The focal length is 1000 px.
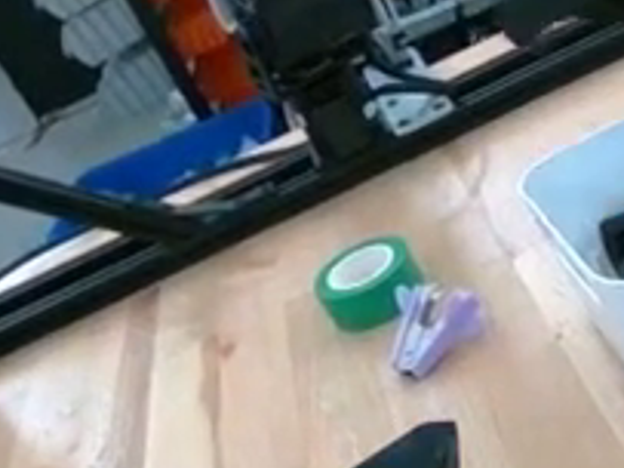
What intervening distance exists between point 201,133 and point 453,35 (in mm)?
801

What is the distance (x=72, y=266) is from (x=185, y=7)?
2116 millimetres

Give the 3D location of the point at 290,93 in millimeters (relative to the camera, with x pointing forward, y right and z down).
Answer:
(761, -12, -101)

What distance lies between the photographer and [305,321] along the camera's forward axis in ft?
2.09

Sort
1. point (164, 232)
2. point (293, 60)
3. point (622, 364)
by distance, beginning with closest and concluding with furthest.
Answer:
point (622, 364)
point (293, 60)
point (164, 232)

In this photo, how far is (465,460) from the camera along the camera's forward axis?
45.1 centimetres

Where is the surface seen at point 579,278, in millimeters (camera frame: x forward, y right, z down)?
(419, 115, 19)

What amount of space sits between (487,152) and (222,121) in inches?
84.31

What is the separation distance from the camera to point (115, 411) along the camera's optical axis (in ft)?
2.16

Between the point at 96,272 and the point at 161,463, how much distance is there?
27.9 centimetres

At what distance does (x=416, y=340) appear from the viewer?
1.751 feet

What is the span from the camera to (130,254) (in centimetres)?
82.4

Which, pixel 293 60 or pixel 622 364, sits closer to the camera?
pixel 622 364

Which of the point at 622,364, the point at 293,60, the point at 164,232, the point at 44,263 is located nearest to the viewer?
the point at 622,364

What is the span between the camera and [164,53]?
292.4 cm

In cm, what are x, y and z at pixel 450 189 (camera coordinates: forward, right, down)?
(69.9, 9.7, -3.1)

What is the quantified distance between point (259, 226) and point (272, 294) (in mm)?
107

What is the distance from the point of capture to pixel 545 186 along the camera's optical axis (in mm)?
481

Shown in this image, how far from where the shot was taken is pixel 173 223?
786 millimetres

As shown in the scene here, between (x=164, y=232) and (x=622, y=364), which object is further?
(x=164, y=232)

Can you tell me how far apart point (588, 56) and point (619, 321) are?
414mm

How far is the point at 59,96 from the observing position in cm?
475.5
